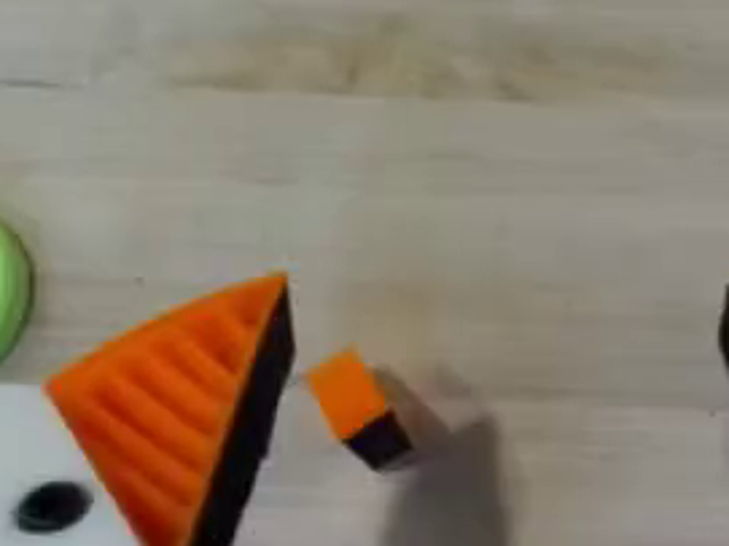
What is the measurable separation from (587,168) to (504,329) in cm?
8.3

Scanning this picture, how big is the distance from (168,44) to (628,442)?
0.279 metres

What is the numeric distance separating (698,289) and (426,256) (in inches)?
4.61

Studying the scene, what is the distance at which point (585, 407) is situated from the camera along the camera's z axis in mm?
396

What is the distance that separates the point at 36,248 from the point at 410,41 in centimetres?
19.1

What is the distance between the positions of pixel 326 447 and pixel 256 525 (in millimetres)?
40

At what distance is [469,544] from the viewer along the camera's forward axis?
38.6cm

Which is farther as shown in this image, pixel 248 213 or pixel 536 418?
pixel 248 213

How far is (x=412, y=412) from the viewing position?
1.329ft

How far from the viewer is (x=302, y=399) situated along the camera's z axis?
413mm

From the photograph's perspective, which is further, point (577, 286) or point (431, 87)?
point (431, 87)

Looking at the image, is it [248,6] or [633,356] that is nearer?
[633,356]

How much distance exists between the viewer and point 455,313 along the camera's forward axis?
0.416 m

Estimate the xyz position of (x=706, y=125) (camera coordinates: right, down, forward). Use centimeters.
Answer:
(15.4, -6.7, 42.8)

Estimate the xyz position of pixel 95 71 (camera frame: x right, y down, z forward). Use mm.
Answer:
(-124, -95, 476)

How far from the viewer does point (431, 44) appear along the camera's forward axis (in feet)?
1.504

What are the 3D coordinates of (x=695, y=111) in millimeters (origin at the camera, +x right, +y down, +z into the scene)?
(150, -73, 431)

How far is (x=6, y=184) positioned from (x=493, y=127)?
0.220 metres

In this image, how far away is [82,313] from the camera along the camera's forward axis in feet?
1.437

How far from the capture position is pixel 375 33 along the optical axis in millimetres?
464

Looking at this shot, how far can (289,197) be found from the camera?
0.443 m
